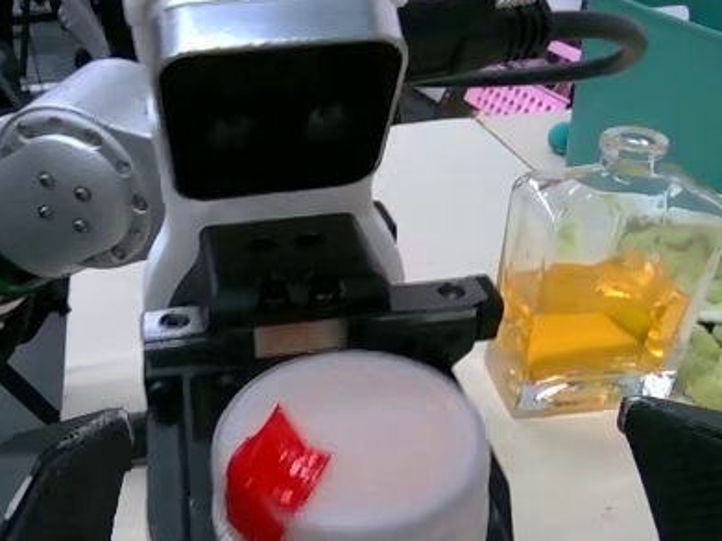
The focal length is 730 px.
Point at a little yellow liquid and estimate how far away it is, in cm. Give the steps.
Position in the image: (586, 325)
Edge pixels: (489, 349), (683, 320)
Size in the image = √((683 - 489)² + (349 - 320)²) = 196 px
Physical size ≈ 9.7 cm
Distance from the camera = focal length × physical size / size in the image = 730 × 9.7 / 196 = 36.1 cm
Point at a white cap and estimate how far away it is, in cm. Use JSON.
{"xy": [388, 536], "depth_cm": 8.6}
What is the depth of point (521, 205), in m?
0.35
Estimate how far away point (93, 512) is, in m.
0.08
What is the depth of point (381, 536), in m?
0.09
